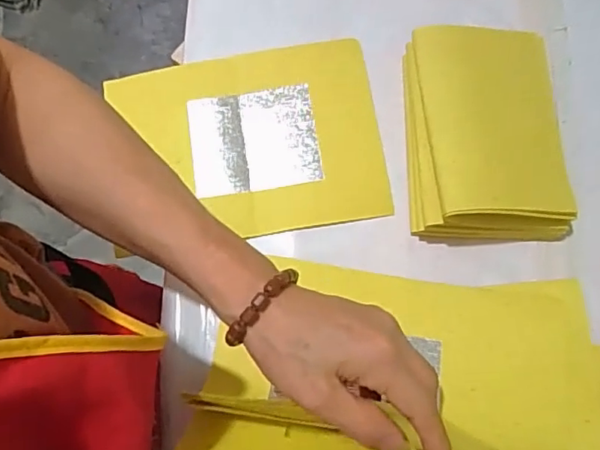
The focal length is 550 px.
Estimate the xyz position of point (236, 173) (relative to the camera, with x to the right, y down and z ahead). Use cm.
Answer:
(-5.3, -4.4, 46.5)

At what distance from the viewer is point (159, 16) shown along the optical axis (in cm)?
159.1

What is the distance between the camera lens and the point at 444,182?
1.321 feet

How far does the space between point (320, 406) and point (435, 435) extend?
61mm

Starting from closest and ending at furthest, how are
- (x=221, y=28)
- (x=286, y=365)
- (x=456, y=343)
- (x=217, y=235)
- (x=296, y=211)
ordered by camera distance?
(x=286, y=365)
(x=217, y=235)
(x=456, y=343)
(x=296, y=211)
(x=221, y=28)

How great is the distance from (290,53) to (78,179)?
26.6 cm

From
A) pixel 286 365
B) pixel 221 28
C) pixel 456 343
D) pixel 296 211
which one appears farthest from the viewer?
pixel 221 28

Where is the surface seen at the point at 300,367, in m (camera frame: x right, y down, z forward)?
(0.000, 0.070, 0.270)

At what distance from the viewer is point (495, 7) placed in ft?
1.683

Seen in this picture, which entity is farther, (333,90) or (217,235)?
(333,90)

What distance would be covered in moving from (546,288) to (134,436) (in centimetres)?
28.8

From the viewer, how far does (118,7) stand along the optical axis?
160.2cm

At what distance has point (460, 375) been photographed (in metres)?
0.356

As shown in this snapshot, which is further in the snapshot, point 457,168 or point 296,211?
point 296,211

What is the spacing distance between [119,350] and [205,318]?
0.728 ft

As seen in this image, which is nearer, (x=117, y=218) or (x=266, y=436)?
(x=117, y=218)

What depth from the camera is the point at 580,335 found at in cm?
38.1

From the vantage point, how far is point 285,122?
0.473 meters

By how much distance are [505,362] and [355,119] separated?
228 mm

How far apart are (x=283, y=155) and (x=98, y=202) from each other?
0.660 ft

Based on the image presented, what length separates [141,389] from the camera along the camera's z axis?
0.237m

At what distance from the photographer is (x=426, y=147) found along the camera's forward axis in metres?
0.423

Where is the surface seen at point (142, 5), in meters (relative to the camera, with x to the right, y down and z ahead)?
(-0.457, -0.638, 1.608)
